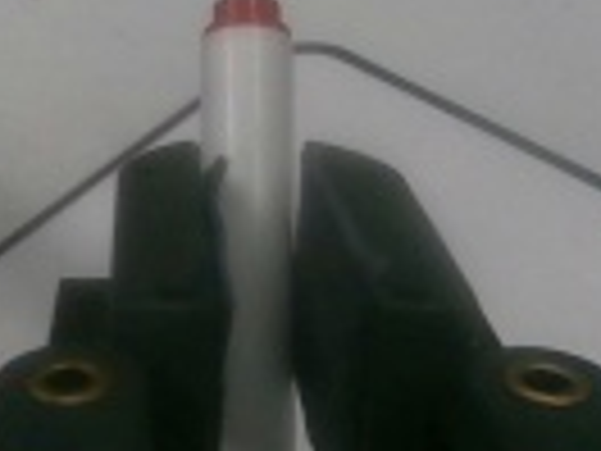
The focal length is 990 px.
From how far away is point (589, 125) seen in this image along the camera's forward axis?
9.46 inches

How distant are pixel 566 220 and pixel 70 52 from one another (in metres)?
0.148

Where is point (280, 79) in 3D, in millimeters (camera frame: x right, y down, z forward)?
(-2, -15, 99)

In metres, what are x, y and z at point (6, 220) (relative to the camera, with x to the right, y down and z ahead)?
(-0.073, -0.001, 0.240)

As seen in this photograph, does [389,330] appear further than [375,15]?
No

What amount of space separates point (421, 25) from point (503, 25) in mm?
21

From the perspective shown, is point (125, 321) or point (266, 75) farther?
point (266, 75)

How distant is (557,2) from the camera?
0.272 meters

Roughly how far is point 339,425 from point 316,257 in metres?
0.016

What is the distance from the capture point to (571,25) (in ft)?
0.868

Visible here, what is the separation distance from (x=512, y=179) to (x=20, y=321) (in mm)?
113

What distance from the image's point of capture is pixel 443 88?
254mm

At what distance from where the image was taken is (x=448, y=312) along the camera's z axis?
7.7 cm

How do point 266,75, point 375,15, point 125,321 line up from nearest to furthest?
point 125,321 → point 266,75 → point 375,15

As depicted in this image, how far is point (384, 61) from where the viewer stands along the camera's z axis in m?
0.263

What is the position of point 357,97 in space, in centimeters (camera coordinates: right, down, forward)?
(1.3, -3.2, 25.1)

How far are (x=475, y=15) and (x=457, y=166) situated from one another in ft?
0.197

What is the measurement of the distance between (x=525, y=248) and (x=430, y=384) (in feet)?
0.464

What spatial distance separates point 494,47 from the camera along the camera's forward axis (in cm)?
26.2

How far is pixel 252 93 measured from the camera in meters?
0.097

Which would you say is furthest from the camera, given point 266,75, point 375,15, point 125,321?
point 375,15

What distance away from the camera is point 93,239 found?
22.9cm
